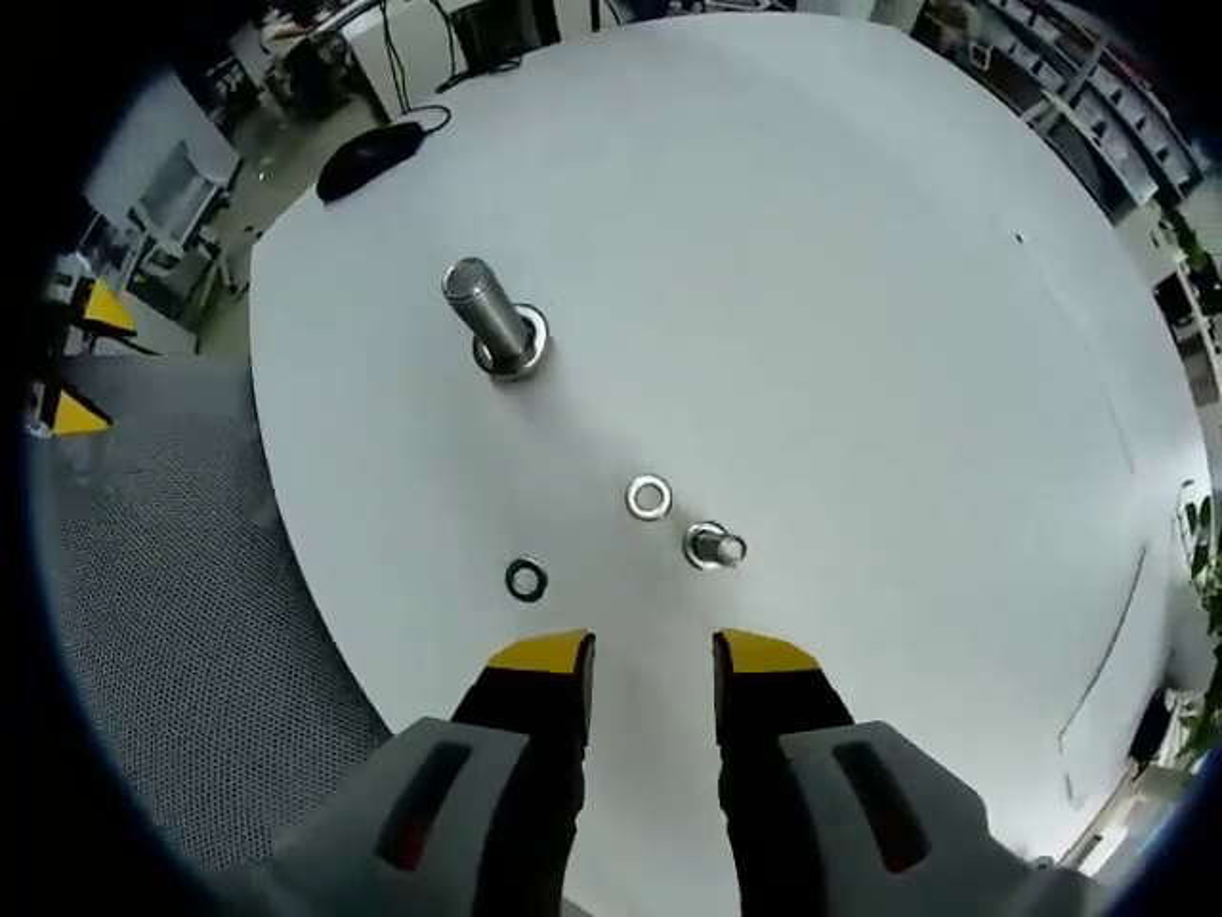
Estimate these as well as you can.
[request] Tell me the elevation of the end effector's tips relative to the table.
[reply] approximately 3.3 centimeters
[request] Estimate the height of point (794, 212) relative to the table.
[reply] approximately 0.0 centimeters
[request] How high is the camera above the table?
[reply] approximately 16.9 centimeters
